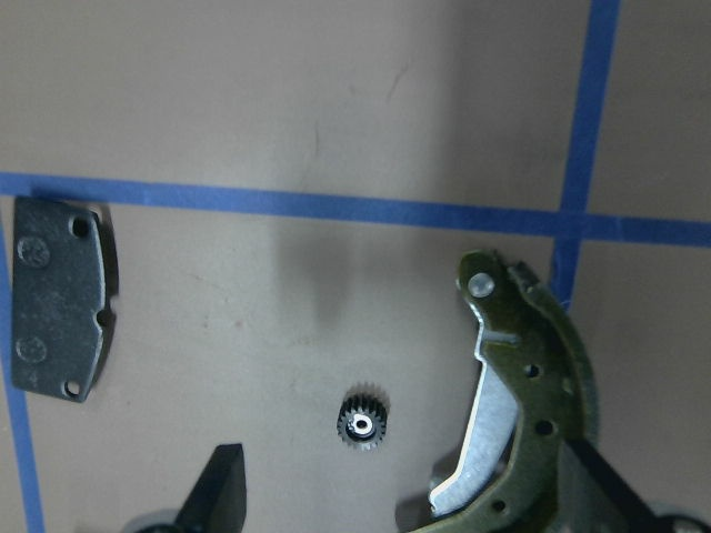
Compared with the fingertips, the small black gear at (363, 415) sits off to the side by 0.4 inches to the left.
The z-distance from the camera to the small black gear at (363, 415) is 8.8 inches.
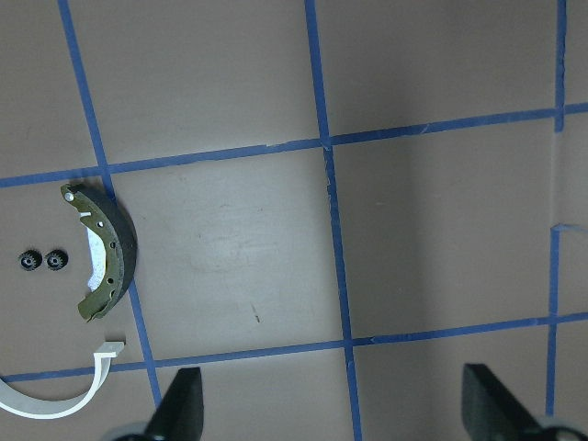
Compared with the fingertips, the small black gear at (56, 259) sits off to the side by 11.2 inches to the left.
The z-distance from the camera to the small black gear at (56, 259) is 18.8 inches.
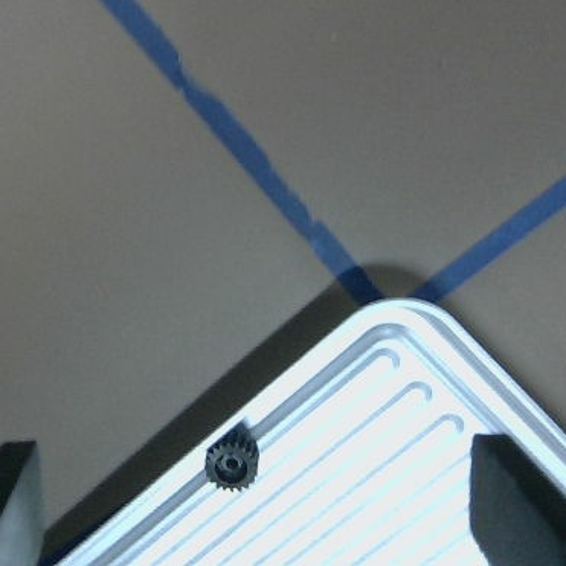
The z-distance from the camera to the small black gear at (234, 455) is 11.4 inches.
